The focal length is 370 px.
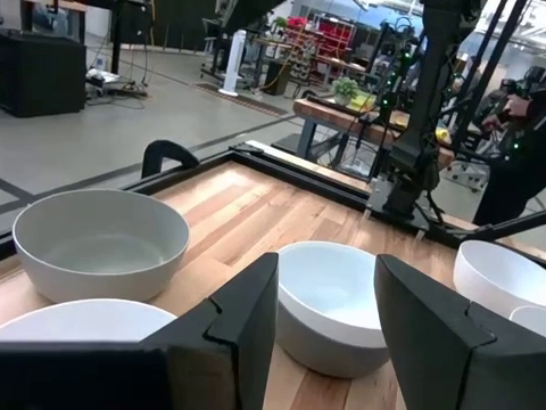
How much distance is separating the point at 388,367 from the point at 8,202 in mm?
2019

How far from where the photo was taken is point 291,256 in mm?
403

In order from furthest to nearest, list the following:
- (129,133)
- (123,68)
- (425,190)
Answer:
(123,68)
(129,133)
(425,190)

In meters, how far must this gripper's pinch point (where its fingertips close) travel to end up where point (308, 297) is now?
0.319

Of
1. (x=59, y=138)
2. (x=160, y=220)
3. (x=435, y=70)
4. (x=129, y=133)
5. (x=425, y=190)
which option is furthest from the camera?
(x=129, y=133)

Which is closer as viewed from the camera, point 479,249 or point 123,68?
point 479,249

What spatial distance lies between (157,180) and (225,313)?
1.776 feet

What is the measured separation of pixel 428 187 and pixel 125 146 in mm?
2525

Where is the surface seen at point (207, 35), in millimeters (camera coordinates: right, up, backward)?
(-931, 2432, -5385)

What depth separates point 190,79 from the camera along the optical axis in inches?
194.71

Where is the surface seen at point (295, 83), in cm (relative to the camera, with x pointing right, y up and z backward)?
(30.5, 162.2, -494.1)

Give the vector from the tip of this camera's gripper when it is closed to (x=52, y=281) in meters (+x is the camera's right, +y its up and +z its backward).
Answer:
(-0.204, -0.045, -0.215)

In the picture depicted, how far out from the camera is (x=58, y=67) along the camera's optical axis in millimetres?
2800

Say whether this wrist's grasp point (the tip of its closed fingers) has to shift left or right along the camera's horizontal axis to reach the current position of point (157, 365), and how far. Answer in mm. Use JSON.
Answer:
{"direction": "left", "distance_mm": 29}

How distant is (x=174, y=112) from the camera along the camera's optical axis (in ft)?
12.289

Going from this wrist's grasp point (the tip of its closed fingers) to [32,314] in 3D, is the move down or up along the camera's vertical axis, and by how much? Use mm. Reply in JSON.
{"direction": "down", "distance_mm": 55}

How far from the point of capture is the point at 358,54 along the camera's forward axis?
4.262 metres

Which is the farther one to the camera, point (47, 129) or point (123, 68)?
point (123, 68)

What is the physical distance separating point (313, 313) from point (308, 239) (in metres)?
0.250

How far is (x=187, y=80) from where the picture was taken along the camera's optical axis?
16.024ft

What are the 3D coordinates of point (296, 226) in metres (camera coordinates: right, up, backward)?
(0.038, -0.034, -0.589)

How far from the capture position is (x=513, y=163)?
128.3cm

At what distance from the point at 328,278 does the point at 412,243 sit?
278mm

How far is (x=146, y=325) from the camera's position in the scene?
288 millimetres

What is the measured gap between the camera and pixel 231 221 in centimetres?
55.1

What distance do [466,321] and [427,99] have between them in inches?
22.83

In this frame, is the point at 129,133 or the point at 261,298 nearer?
the point at 261,298
